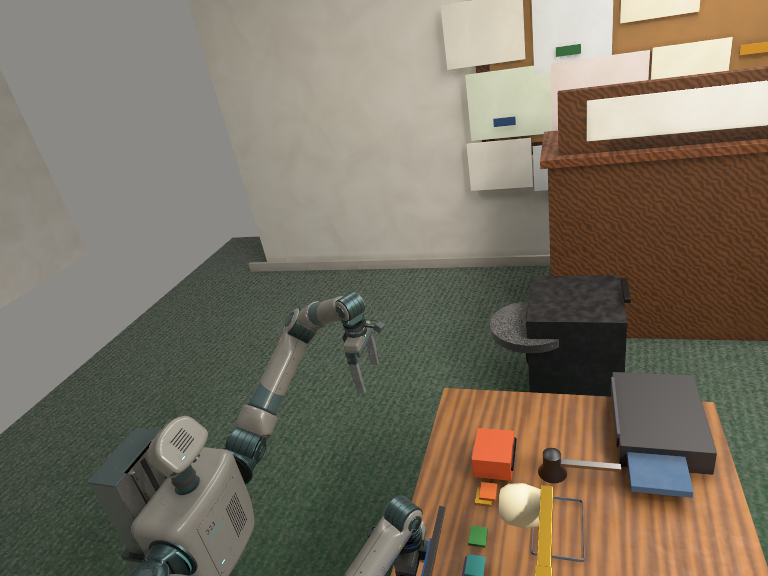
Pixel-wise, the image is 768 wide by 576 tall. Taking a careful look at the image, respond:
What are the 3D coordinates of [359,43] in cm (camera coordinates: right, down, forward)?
(-18.5, -185.1, 412.4)

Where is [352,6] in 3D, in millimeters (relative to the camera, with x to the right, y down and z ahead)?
(-232, -2070, 4005)

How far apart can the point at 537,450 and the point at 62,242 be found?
6.411 meters

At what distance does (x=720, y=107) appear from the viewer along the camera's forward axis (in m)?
2.772

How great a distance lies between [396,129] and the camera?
438.1cm

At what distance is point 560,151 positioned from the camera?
3.104m

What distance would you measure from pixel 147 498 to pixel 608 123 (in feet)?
9.149

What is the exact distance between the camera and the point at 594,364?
282.6 centimetres

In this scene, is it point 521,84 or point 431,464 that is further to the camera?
point 521,84

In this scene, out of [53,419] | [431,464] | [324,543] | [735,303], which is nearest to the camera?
[431,464]

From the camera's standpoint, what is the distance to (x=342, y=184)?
4764mm

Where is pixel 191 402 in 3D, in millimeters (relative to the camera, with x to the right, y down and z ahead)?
(-1319, 784, 3732)

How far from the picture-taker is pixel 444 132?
428.6 centimetres

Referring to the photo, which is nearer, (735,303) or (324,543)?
(324,543)

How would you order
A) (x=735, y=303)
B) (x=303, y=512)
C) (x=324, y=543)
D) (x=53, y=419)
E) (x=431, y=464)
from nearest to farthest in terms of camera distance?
1. (x=431, y=464)
2. (x=324, y=543)
3. (x=303, y=512)
4. (x=735, y=303)
5. (x=53, y=419)

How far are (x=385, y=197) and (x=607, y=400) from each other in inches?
121.74

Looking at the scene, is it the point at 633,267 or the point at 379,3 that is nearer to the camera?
the point at 633,267

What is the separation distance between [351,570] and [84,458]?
2.886 meters

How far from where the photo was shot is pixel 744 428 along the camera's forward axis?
9.019 feet

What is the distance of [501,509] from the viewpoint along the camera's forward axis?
1396mm

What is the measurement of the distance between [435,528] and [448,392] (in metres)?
1.014

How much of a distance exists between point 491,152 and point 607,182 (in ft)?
4.107

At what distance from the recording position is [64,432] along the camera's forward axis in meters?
3.682
